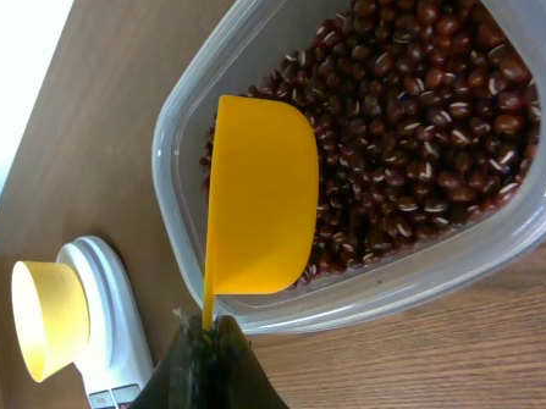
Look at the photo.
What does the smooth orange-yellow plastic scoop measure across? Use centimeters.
2.8 centimeters

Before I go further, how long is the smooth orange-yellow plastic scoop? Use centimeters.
5.3 centimeters

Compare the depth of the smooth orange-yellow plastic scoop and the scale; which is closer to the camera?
the smooth orange-yellow plastic scoop

